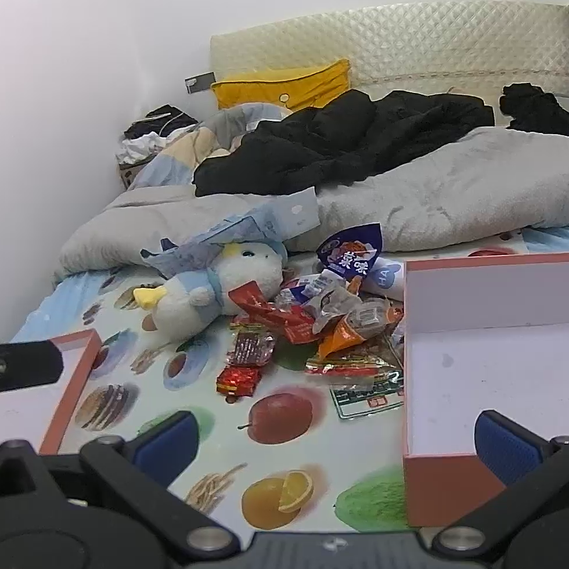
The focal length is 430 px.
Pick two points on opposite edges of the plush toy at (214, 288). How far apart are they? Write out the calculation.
Physical span: about 22.8 cm
Opposite edges: (153, 318), (280, 256)
Span in pixels = sqrt((280 - 153)^2 + (318 - 256)^2) = 141 px
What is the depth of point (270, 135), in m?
0.97
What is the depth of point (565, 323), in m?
0.56
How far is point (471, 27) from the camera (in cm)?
160.2
